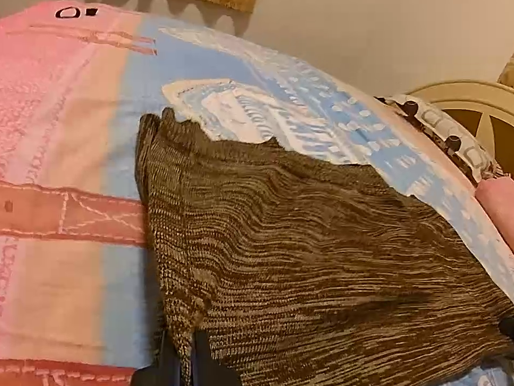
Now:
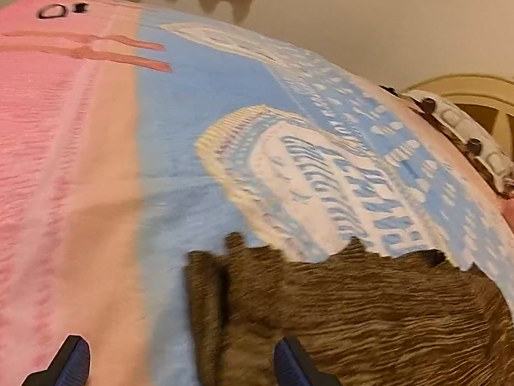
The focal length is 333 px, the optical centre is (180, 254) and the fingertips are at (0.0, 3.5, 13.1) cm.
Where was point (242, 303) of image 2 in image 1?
[168, 137]
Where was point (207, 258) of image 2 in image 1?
[150, 116]
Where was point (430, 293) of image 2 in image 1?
[337, 174]
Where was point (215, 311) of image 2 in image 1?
[150, 138]
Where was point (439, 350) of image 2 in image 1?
[342, 202]
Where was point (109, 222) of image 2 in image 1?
[95, 108]
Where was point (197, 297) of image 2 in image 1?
[141, 134]
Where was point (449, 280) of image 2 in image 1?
[359, 172]
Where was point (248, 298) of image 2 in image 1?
[173, 136]
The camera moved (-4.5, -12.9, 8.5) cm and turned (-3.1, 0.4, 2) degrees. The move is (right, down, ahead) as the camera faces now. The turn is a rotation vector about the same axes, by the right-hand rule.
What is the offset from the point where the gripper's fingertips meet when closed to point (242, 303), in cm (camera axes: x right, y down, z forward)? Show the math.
Same point in image 1: (168, 137)
Lens distortion: small
With the camera's turn undone = (168, 137) rotated by (3.1, -0.4, -2) degrees = (161, 117)
Disparity in y = 117 - 303 = -186 px
Pixels from centre = 117 - 254 = -137 px
Depth = (focal length * move down - pixels from centre * move ahead) / disparity = (333 * (-12.9) - (-137) * 8.5) / (-186) = (-4295.7 - (-1164.5)) / (-186) = -3131.2 / (-186) = 16.8 cm
Right of the camera = (x - centre x) * depth / focal length = (242 - 180) * 16.8 / 333 = 3.1 cm
Down from the camera = (y - centre y) * depth / focal length = (303 - 254) * 16.8 / 333 = 2.5 cm
From the fingertips = (right, down, depth) - fingertips = (3.1, 2.5, 16.8) - (0.0, 3.5, 13.1) = (3.1, -1.0, 3.7) cm
Between the fingers? no
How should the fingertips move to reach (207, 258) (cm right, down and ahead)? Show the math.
Same point in image 1: (150, 116)
Lens distortion: too large to triangulate
Depth ~ 16.7 cm
Right of the camera = (x - centre x) * depth / focal length = (207 - 180) * 16.7 / 333 = 1.4 cm
Down from the camera = (y - centre y) * depth / focal length = (258 - 254) * 16.7 / 333 = 0.2 cm
From the fingertips = (right, down, depth) - fingertips = (1.4, 0.2, 16.7) - (0.0, 3.5, 13.1) = (1.4, -3.3, 3.6) cm
Between the fingers? no
